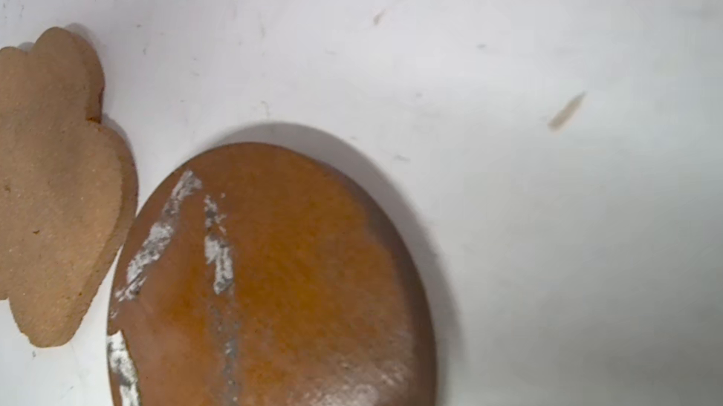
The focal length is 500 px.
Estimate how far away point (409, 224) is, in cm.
12.1
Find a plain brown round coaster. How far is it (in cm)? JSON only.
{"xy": [270, 315], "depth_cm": 12.7}
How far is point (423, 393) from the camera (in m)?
0.109
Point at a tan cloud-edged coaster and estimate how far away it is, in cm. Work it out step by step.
Location: (47, 166)
Endpoints: (42, 34), (56, 345)
Apparent size = sqrt((56 - 42)**2 + (345 - 34)**2) = 311 px
Actual size ~ 12.0 cm
Distance from the camera = focal length * actual size / apparent size = 500 * 12.0 / 311 = 19.3 cm
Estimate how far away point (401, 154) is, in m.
0.123
